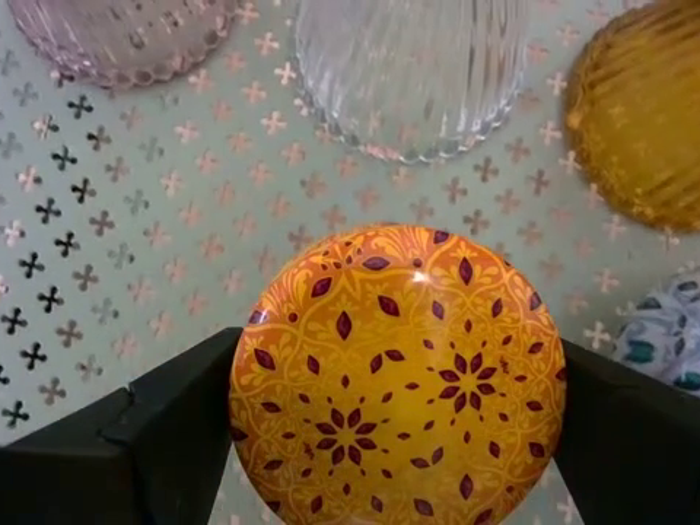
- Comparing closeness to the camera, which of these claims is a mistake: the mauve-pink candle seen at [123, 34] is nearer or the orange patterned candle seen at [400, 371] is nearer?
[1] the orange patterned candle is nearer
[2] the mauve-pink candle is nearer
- 2
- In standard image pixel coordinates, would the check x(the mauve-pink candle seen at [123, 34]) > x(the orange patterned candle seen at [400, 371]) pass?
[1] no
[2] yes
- 1
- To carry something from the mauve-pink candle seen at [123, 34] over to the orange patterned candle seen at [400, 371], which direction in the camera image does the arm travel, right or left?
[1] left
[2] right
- 2
